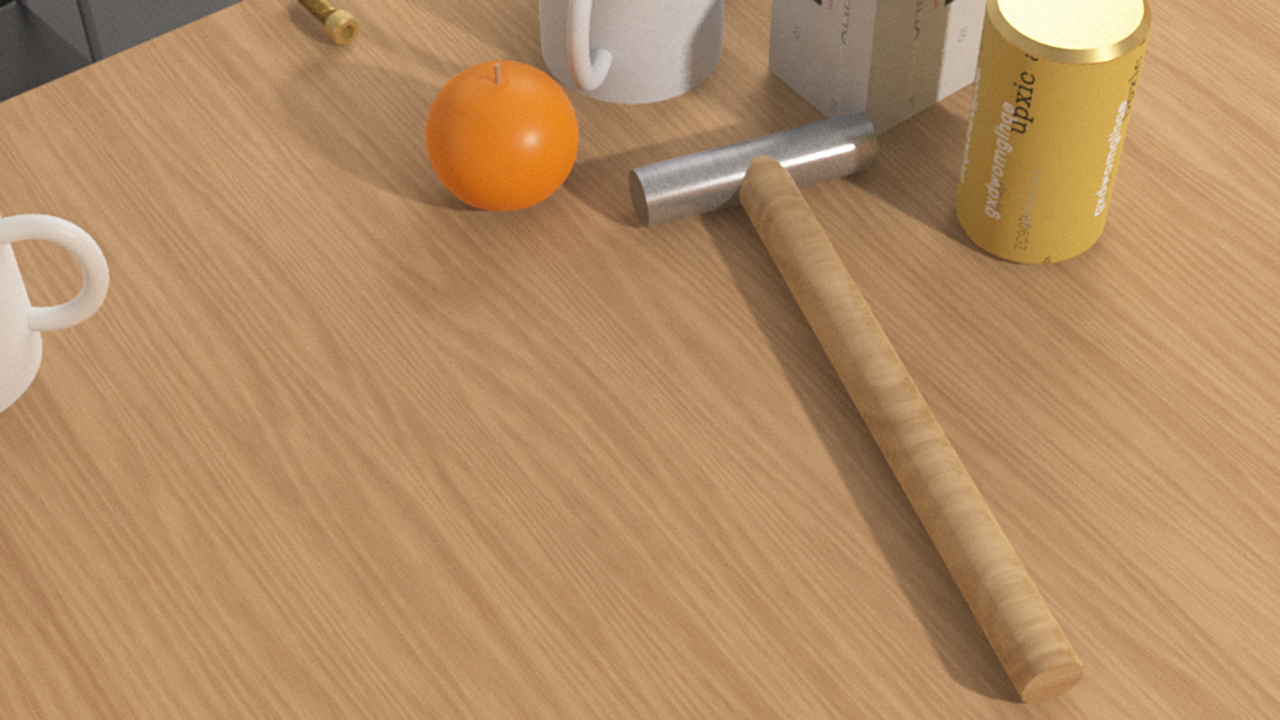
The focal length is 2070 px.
What's the range from the camera to the mug at (37, 319)? Roughly is fine. Reply in plain English. -> Seen from the camera, the mug at (37, 319) lies at a depth of 85 cm.
what is distance of the can at (1048, 124) to the camera
Roughly is fine. Reply in plain English. -> Looking through the camera, the can at (1048, 124) is about 84 cm away.
Check if the point at (228, 1) is closer to camera than the hammer at (870, 370). Write 1 for yes and 0 for no. -> 0
Where along the depth axis is the point at (524, 129), counting from the camera? Roughly is fine. Reply in plain English. -> The point at (524, 129) lies at roughly 88 cm from the camera.
Checking: how far is the point at (451, 189) from my camera right now? Roughly is fine. Reply in plain English. -> In camera coordinates, the point at (451, 189) has a depth of 91 cm.
How far from the camera would you say the point at (383, 455) is? Roughly is fine. Reply in plain English. -> Measured from the camera, the point at (383, 455) is 84 cm away.
